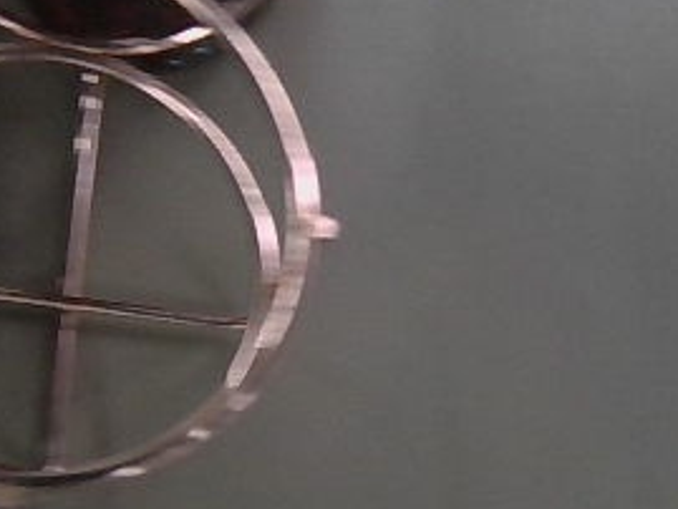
how far between the spot at (x=666, y=333) and the spot at (x=477, y=505)
[millimeters] Format: JSON
=> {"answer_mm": 73}
How far back from the lens is the spot at (x=666, y=333), in millimeters? Format: JSON
=> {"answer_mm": 323}
Quick one: depth of the spot at (x=114, y=139), in millimeters? Format: JSON
=> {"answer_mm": 303}
Using depth, how far is the spot at (x=376, y=228) from the spot at (x=522, y=497), in millimeters? Format: JSON
=> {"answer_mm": 82}
How far does the camera sit from the spot at (x=512, y=321), in millimeters? Format: JSON
=> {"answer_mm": 315}
Find the distance between the spot at (x=376, y=228) and the camera. [millimeters] Format: JSON
=> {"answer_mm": 312}
Let me know the depth of the spot at (x=157, y=104). [millimeters] Format: JSON
=> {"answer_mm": 306}
